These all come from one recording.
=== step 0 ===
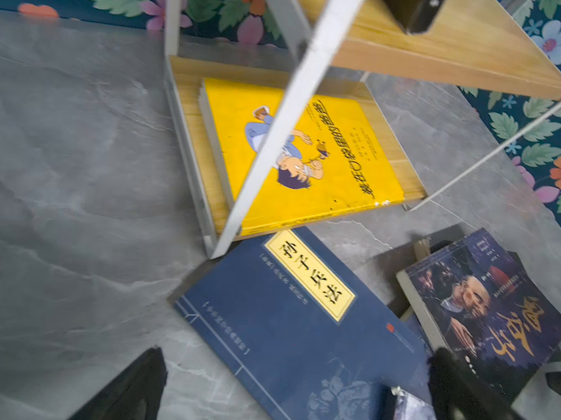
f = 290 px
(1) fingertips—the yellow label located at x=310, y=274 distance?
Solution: It measures 172 millimetres.
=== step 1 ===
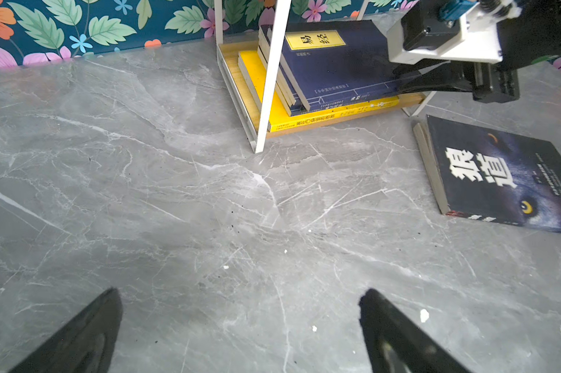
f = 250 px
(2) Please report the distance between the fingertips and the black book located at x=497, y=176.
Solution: 443 millimetres in a straight line.
